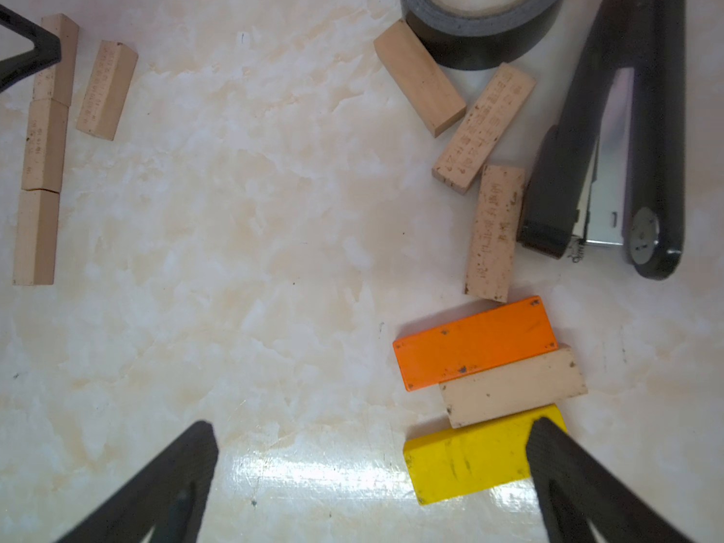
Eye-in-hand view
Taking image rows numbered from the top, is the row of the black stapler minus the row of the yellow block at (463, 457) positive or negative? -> negative
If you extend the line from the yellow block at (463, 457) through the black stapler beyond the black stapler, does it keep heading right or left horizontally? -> right
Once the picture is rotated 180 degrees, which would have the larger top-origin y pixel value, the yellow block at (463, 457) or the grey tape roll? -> the grey tape roll
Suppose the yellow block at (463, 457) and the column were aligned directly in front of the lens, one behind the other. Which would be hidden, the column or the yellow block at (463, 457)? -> the column
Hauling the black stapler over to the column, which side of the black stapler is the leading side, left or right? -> left
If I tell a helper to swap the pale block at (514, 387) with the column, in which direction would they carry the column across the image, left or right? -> right
